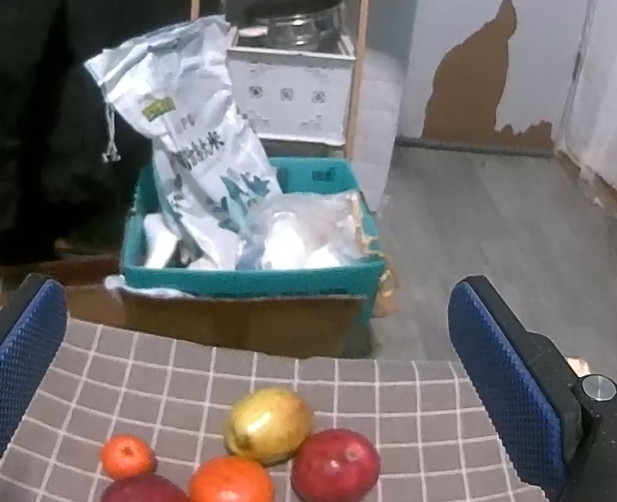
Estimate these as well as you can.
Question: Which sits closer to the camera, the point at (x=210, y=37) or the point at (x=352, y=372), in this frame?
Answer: point at (x=352, y=372)

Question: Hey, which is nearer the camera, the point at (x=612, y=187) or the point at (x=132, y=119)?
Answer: point at (x=132, y=119)

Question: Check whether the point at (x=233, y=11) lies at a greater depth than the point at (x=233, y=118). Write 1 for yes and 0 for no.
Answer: 1

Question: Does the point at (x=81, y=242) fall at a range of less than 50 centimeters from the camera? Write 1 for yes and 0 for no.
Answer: 0

